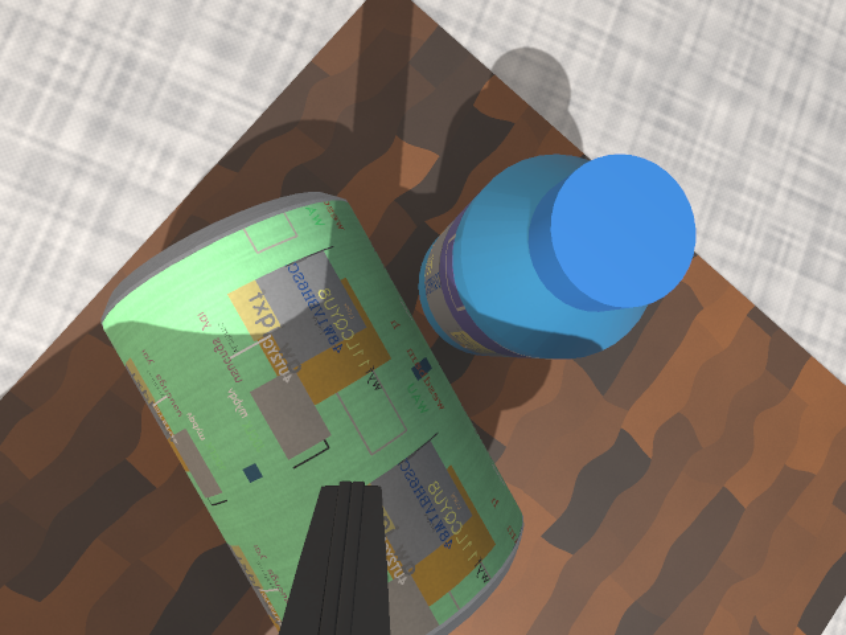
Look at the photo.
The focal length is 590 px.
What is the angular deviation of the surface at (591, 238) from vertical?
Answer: 90 degrees
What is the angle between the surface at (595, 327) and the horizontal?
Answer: 59 degrees
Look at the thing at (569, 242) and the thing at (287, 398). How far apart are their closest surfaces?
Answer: 1.0 centimeters
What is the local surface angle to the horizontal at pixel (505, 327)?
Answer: 59 degrees
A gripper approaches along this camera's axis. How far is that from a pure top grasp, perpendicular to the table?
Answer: 9 degrees
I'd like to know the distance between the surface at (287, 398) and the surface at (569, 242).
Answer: 6.9 centimeters
